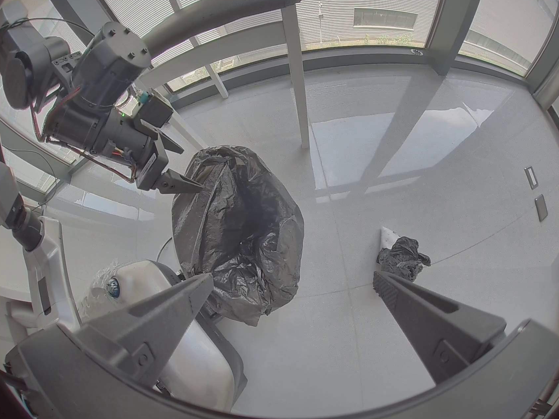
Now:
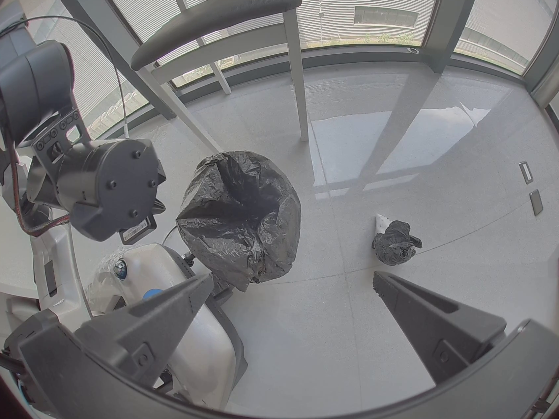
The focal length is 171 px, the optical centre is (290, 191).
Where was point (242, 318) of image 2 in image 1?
[240, 332]
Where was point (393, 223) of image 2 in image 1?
[400, 239]
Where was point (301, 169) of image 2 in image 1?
[301, 177]
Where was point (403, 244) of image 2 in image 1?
[411, 263]
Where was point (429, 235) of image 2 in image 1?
[436, 246]
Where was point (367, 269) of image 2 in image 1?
[371, 282]
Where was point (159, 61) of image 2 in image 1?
[152, 62]
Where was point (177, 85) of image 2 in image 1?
[173, 89]
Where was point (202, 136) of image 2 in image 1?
[197, 142]
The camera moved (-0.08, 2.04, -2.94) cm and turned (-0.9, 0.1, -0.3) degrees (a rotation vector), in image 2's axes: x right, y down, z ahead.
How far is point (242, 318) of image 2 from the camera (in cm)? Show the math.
Match in image 1: (240, 332)
Lens distortion: too large to triangulate
Estimated depth ≈ 43.9 cm
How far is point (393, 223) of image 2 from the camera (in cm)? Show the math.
Match in image 1: (400, 239)
Lens distortion: too large to triangulate
Estimated depth ≈ 36.3 cm
